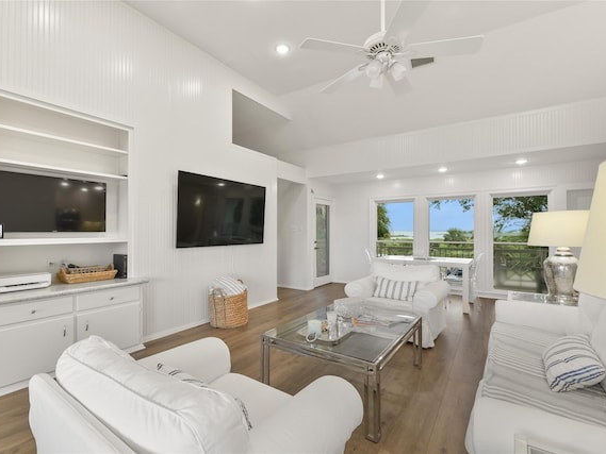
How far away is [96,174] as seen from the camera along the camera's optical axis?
9.49 ft

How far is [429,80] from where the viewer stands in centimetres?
439

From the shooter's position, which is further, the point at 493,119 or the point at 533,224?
the point at 493,119

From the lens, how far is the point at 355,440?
73.1 inches

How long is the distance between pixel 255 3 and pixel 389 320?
3.38 meters

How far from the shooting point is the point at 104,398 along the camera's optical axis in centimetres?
89

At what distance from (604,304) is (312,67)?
13.3 feet

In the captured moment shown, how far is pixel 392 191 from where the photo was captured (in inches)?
264

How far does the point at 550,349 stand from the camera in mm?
1881

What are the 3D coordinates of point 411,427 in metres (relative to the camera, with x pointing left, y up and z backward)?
(-0.69, -1.29, -1.99)

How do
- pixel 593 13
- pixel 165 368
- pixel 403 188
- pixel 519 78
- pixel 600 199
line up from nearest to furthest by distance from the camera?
pixel 600 199, pixel 165 368, pixel 593 13, pixel 519 78, pixel 403 188

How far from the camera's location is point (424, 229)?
645 cm

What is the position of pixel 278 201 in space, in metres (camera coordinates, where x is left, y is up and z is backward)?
(0.57, 0.58, -6.88)

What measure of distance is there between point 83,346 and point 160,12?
3614 millimetres

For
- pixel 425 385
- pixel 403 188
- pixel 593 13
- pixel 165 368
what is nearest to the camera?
pixel 165 368

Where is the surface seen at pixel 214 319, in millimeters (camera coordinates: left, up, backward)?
(1143, -1192, -3888)

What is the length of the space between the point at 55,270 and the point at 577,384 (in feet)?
13.3

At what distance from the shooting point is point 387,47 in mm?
2245

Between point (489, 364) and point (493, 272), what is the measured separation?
464 cm

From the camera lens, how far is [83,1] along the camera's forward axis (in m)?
2.83

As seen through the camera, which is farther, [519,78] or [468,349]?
[519,78]

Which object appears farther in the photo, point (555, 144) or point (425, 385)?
point (555, 144)

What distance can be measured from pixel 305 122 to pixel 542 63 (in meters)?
3.47
